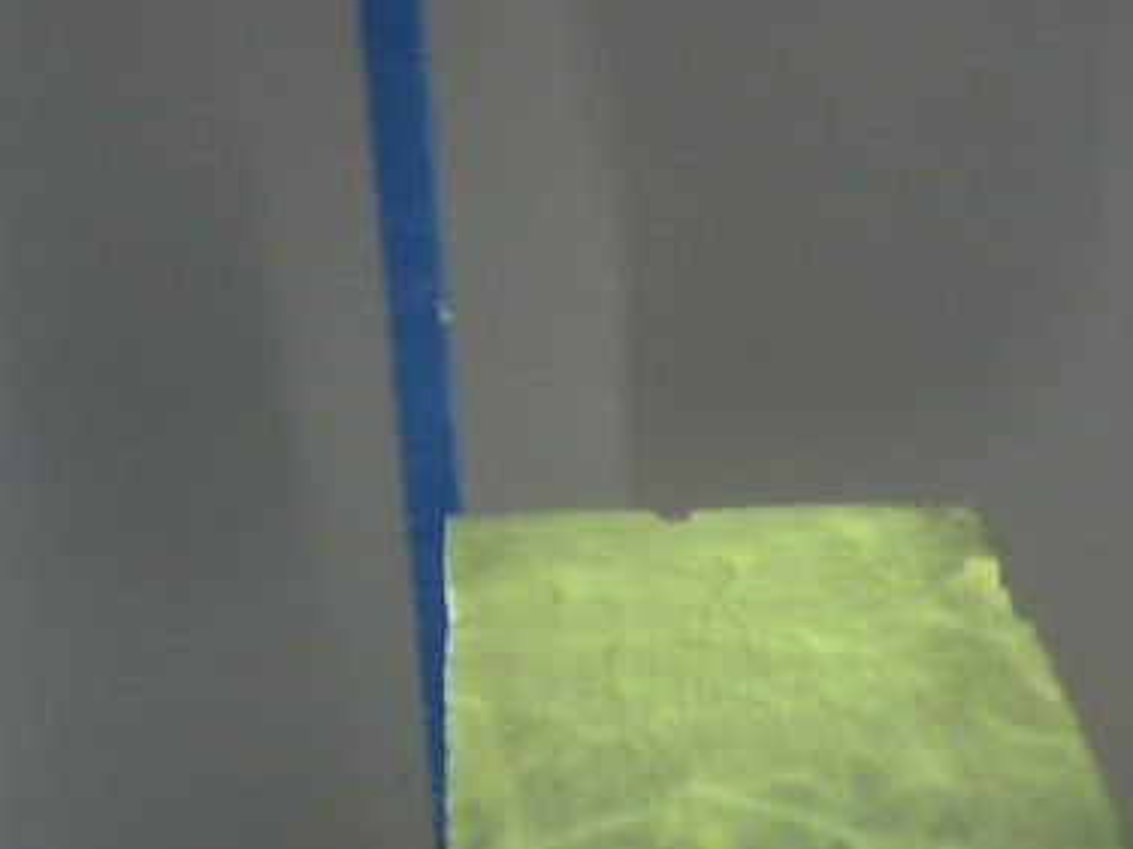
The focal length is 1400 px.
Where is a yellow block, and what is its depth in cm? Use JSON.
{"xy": [784, 832], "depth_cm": 11.7}
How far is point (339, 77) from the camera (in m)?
0.225
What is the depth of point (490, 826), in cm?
11.8
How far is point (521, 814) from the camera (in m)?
0.119
